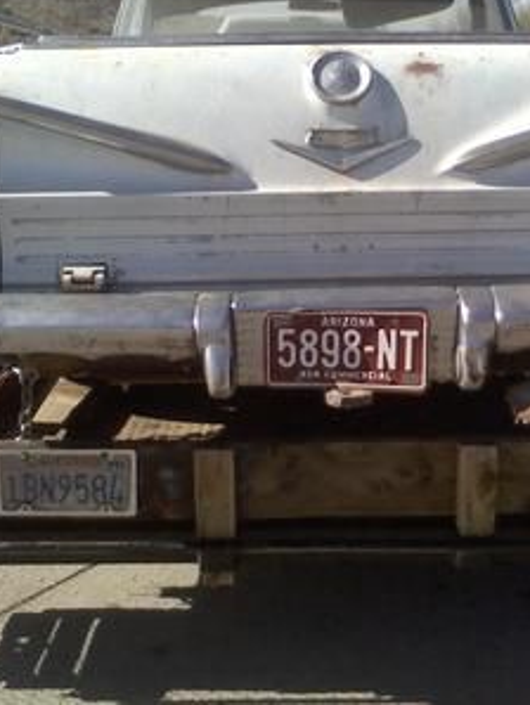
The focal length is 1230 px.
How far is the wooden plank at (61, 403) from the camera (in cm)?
364.4
